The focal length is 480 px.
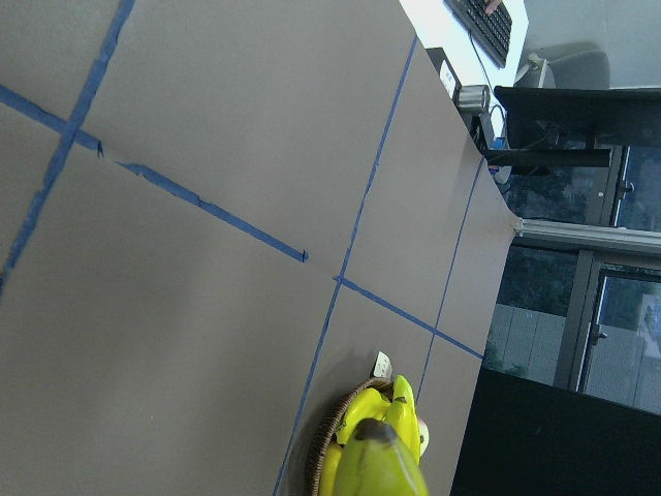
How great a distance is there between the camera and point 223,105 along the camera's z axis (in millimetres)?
448

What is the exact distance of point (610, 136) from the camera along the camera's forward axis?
3.577 feet

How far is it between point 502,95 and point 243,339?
777 millimetres

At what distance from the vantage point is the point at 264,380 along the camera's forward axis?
1.822ft

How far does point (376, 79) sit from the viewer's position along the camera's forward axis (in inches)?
26.05

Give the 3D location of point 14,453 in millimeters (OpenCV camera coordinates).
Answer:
(-223, 143, 337)

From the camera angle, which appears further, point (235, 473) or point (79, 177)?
point (235, 473)

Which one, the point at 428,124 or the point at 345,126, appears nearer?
the point at 345,126

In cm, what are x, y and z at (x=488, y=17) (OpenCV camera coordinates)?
(39.6, -59.0, 121.0)

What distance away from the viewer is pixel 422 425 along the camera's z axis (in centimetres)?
78.8

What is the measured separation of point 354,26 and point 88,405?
1.681ft

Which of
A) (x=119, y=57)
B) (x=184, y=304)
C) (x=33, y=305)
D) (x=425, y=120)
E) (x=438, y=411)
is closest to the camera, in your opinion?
(x=33, y=305)

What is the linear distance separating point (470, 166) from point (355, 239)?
459 mm

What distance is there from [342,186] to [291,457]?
0.357 m

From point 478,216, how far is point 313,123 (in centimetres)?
65.9

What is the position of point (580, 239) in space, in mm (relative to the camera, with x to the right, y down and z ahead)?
(700, -33, 1344)

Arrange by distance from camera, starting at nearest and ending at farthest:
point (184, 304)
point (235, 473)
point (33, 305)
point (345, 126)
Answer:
point (33, 305) → point (184, 304) → point (235, 473) → point (345, 126)

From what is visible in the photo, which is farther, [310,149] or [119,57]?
[310,149]

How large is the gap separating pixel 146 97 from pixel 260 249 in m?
0.195

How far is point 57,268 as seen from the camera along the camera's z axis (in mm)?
344

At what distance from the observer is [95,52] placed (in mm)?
345

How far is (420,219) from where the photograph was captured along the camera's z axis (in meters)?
0.846

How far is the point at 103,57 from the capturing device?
35.0 centimetres
